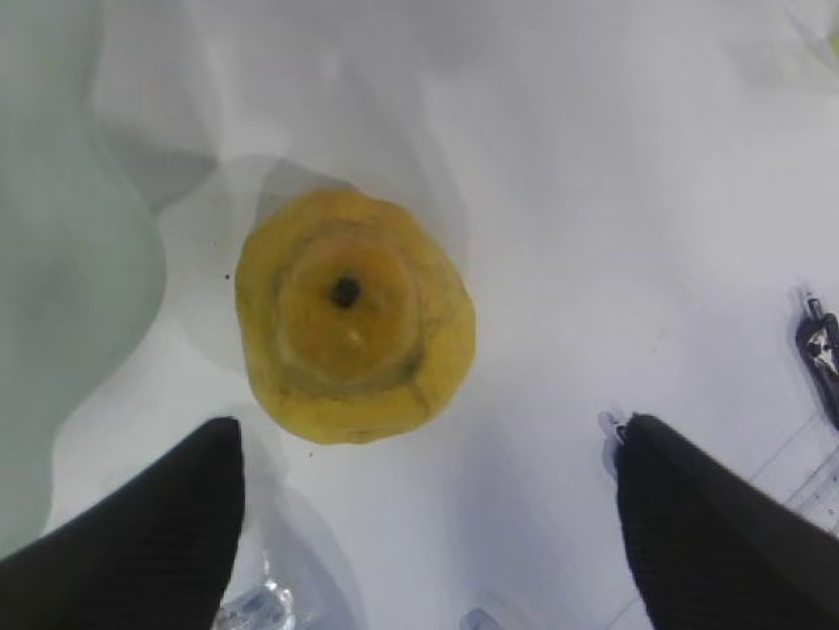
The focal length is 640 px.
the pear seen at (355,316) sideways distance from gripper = Left 1.6 centimeters
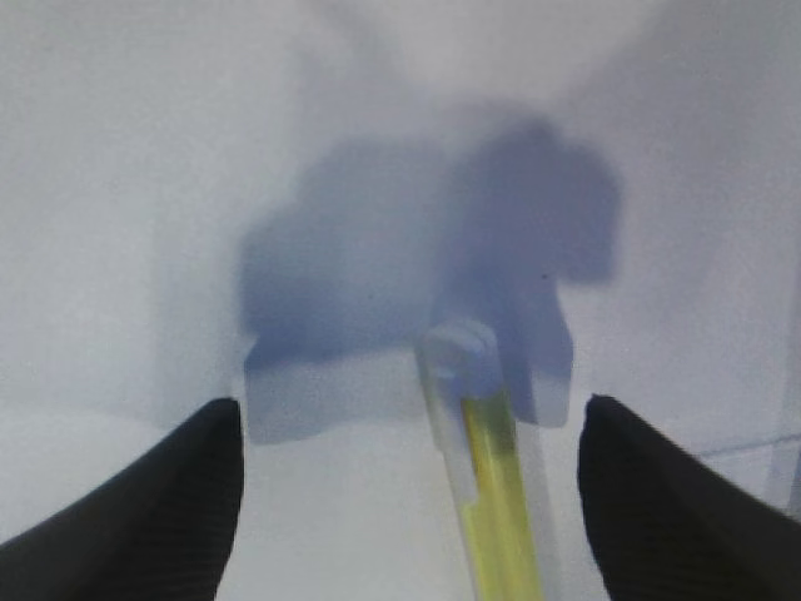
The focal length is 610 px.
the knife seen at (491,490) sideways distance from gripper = Right 1.6 centimeters
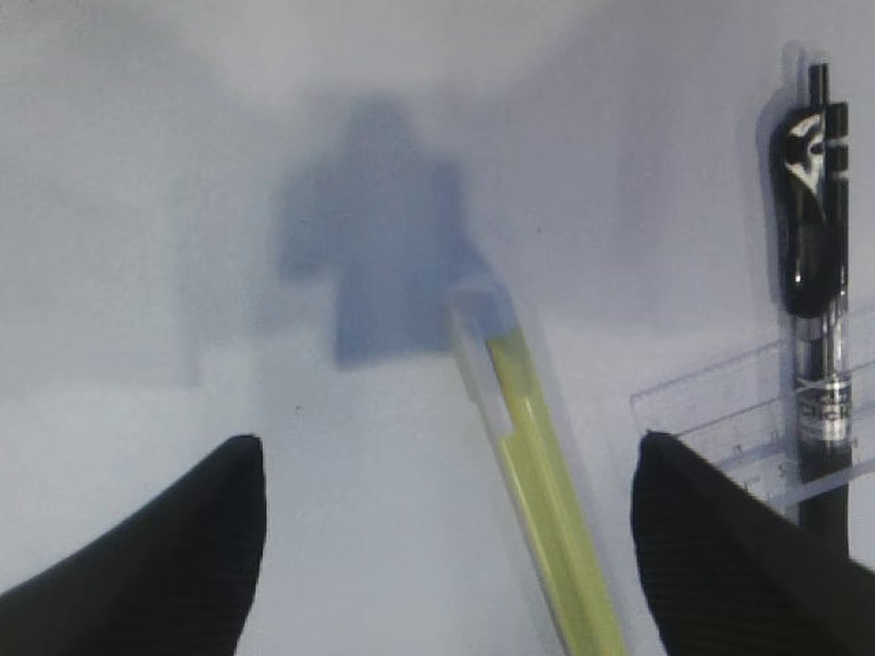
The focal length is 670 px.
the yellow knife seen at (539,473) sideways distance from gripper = Right 2.2 centimeters
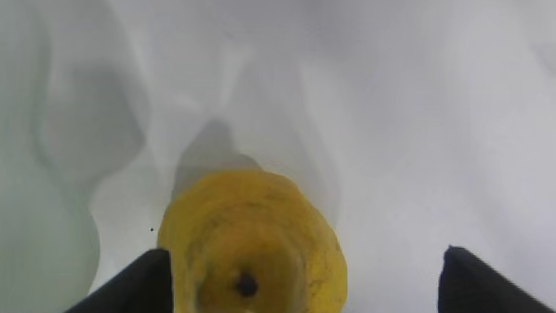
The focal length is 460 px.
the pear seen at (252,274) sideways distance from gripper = Left 1.4 centimeters
